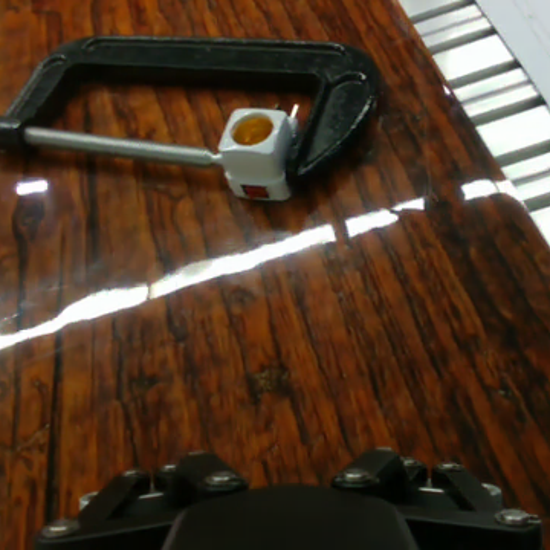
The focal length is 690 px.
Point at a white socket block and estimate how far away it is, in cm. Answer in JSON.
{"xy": [252, 162], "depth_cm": 44.5}
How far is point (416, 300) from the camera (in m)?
0.409
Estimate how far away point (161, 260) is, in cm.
46.4
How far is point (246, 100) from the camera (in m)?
0.531
